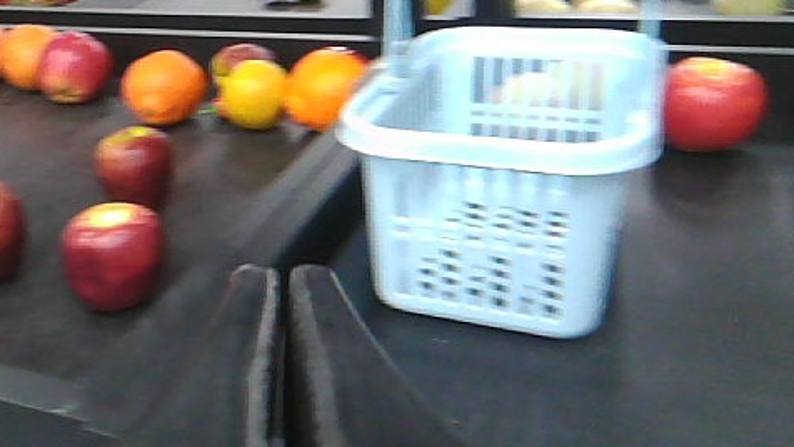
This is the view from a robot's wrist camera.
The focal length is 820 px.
Suppose the left side of the image were blacked out. Would the dark apple be hidden?

yes

Suppose the image is mirrored across its vertical midline. Is the dark apple then right or left of centre?

right

